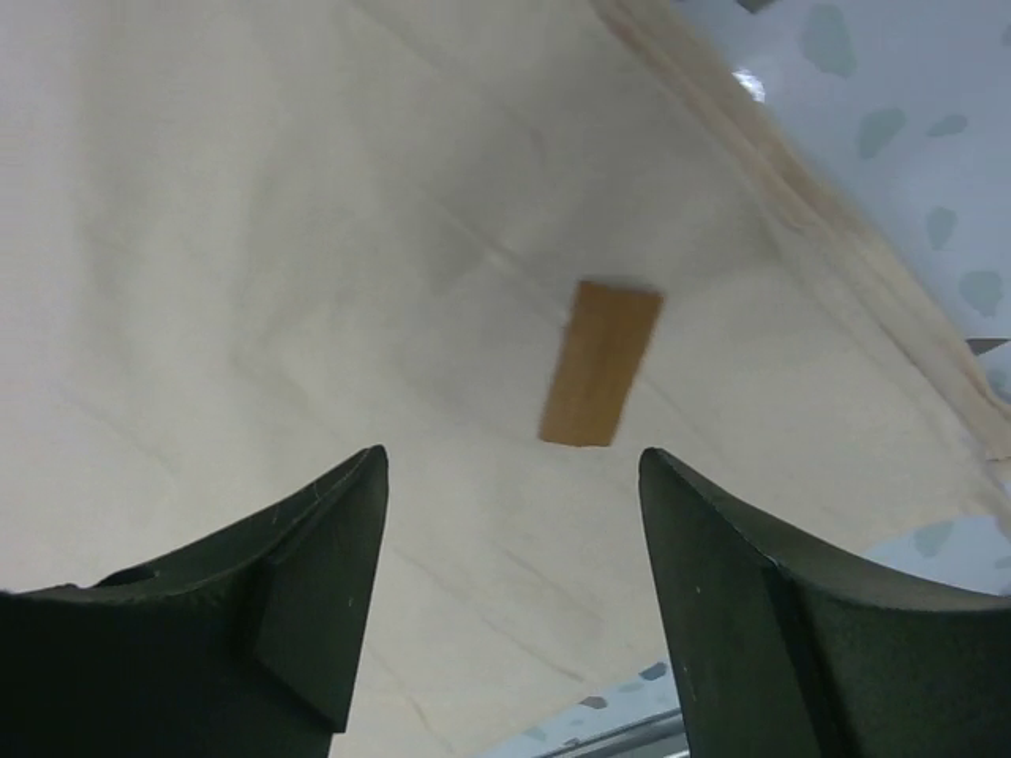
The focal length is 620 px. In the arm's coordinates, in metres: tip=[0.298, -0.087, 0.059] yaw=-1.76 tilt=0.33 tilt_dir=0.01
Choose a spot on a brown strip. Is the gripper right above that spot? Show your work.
Brown strip: pixel (612, 322)
Going straight down, the gripper lands at: (524, 368)
Error right in the image ≈ 0.024 m
Error up in the image ≈ 0.017 m
Image right, in the arm's axes = (cos(yaw), sin(yaw)) = (cos(-1.76), sin(-1.76)) = (-0.188, -0.982)
Image up, in the arm's axes = (-sin(yaw), cos(yaw)) = (0.982, -0.188)
Move = error right × image right + error up × image up = 0.024 × (-0.188, -0.982) + 0.017 × (0.982, -0.188) = (0.012, -0.027) m
New position = tip + move = (0.298, -0.087) + (0.012, -0.027) = (0.310, -0.114) m
Length of the move = √(0.012² + (-0.027)²) = 0.030 m
Lined up (within 0.02 m)? 0.030 ≥ 0.02, so no
